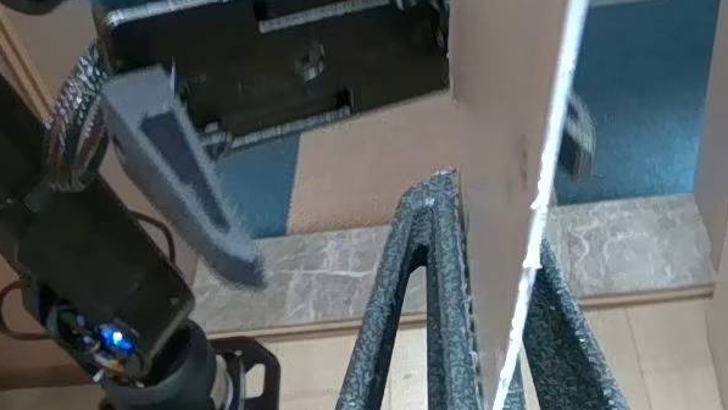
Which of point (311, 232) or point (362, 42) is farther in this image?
point (311, 232)

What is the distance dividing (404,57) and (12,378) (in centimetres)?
129.3

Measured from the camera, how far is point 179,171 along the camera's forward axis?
0.22m

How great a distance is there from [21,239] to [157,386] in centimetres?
15.6

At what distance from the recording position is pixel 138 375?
56.3cm

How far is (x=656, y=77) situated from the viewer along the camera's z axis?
1686mm

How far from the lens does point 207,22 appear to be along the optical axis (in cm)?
24.3

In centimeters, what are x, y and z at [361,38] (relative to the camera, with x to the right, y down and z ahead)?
(-0.2, -5.4, 26.0)

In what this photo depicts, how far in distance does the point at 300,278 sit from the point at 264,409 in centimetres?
86.8

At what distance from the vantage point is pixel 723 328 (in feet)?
3.60

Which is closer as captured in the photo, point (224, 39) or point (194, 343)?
point (224, 39)

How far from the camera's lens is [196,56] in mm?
246

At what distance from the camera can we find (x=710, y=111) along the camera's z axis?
125.8 cm

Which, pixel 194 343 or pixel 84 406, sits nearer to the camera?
pixel 194 343

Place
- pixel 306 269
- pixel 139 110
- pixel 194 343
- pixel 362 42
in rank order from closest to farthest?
pixel 139 110, pixel 362 42, pixel 194 343, pixel 306 269

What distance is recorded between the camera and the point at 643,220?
54.81 inches

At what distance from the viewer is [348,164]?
5.642 feet

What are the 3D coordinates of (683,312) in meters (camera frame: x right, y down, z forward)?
(0.512, 0.173, 1.250)

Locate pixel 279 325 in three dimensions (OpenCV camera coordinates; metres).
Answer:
(-0.156, 0.216, 1.414)

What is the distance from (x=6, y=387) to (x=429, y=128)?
97.7cm

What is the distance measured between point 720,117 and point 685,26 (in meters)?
0.67

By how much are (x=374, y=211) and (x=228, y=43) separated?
1346 millimetres

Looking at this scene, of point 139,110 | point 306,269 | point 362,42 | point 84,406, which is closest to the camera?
point 139,110
